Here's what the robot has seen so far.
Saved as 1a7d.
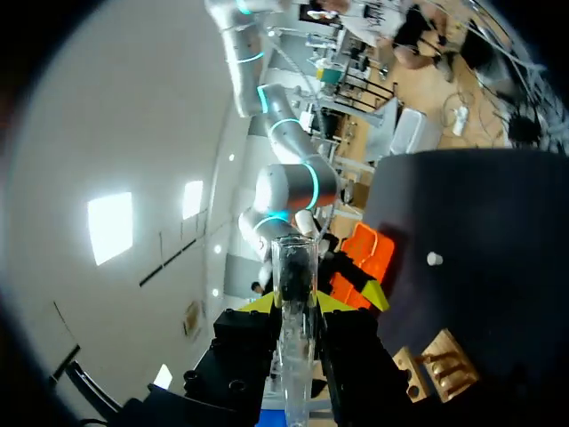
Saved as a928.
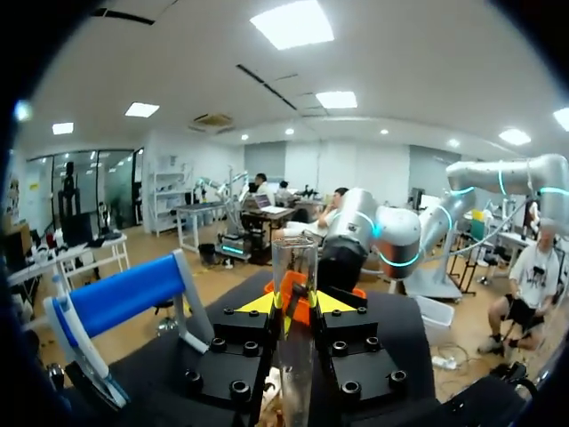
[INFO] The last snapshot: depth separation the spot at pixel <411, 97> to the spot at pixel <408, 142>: 2.04 m
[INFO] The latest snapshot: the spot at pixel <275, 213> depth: 2.52 m
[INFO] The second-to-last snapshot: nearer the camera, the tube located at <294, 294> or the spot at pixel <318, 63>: the tube located at <294, 294>
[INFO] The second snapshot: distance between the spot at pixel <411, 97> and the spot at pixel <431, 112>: 0.68 m
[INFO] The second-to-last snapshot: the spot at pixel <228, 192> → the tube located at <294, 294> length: 4.91 m
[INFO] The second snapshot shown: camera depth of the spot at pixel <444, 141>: 3.10 m
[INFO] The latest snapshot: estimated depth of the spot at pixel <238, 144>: 5.80 m
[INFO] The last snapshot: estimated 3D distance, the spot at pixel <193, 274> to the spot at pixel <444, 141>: 5.64 m
